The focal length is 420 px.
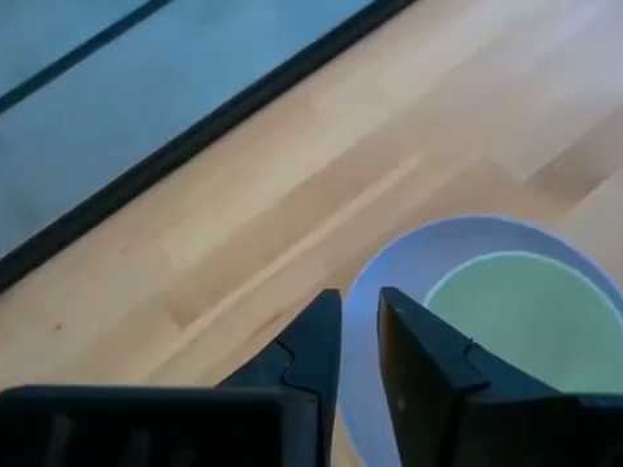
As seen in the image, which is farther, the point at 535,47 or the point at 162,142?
the point at 162,142

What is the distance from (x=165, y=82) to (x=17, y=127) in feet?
1.88

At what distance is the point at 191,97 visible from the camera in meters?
1.54

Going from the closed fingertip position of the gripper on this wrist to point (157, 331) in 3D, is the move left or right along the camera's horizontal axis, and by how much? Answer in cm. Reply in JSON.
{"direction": "left", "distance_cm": 15.7}

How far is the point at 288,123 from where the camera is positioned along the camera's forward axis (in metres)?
0.46

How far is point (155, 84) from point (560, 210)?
1.52 meters

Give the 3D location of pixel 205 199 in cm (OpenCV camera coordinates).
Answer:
(-10.9, -3.5, 43.8)

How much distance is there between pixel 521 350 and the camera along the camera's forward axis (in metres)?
0.34

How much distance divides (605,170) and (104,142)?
152.9 cm

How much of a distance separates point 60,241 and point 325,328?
0.43m

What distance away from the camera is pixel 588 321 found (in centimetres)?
32.0

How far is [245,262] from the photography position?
1.350 feet

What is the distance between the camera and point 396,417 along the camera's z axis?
0.09m

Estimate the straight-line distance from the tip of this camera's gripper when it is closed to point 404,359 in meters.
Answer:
0.03

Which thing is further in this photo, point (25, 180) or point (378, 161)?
point (25, 180)

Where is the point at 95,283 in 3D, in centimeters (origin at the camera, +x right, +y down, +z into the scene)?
(-21.4, 5.0, 41.7)

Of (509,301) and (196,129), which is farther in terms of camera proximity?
(196,129)

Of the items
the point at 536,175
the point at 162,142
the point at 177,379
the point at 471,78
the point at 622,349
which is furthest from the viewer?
the point at 162,142

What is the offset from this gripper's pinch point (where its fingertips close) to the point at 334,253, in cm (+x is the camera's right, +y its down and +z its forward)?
(1.0, -0.1, 29.8)

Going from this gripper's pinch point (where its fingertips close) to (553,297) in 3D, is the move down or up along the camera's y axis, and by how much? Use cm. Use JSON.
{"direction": "down", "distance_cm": 2.9}

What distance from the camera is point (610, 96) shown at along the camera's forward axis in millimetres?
439

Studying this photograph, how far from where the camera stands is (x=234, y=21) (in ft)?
5.37

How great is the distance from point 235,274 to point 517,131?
325mm

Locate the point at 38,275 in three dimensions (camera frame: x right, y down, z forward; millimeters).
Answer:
(-275, 43, 425)

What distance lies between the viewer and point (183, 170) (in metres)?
0.45

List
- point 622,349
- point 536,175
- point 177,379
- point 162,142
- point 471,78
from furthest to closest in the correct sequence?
point 162,142 → point 471,78 → point 536,175 → point 177,379 → point 622,349

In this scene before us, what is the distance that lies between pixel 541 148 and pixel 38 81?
1831mm
